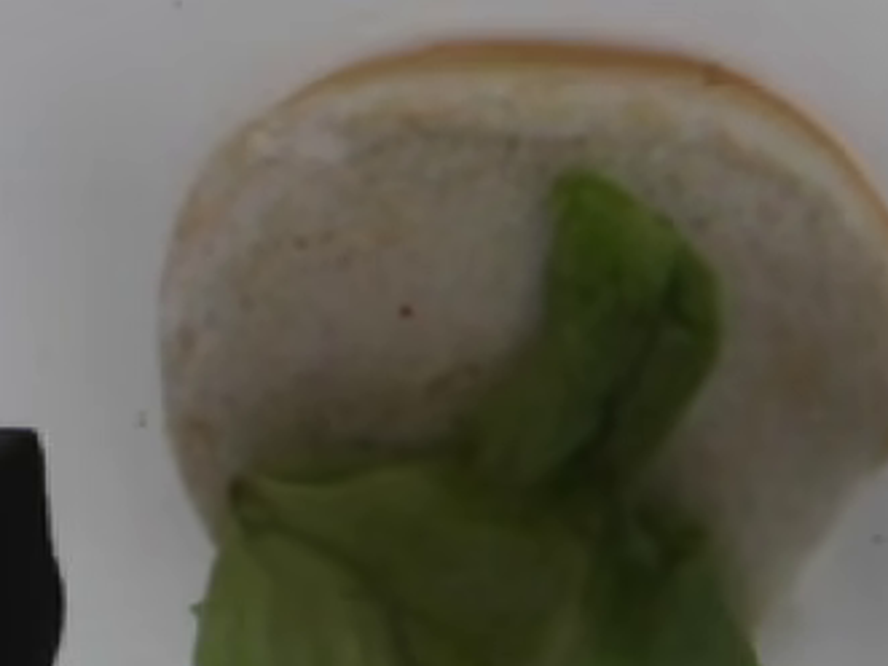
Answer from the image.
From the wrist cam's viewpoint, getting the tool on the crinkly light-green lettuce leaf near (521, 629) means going down.
